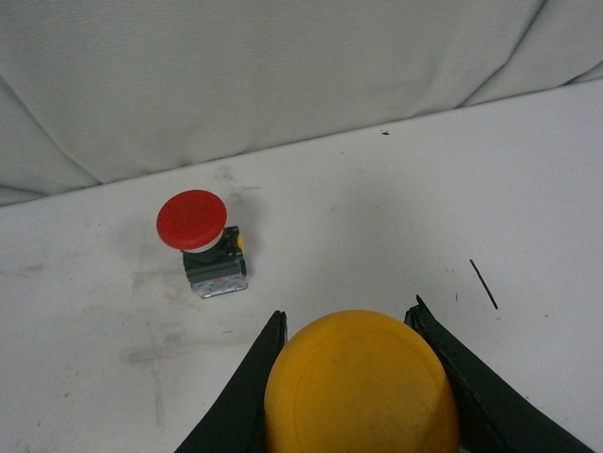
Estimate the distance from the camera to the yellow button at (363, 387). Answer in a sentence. It's about 0.068m away.
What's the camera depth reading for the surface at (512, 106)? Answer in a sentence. The camera is 0.346m from the surface at (512, 106).
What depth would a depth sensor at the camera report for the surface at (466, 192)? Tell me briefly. Close to 0.296m.
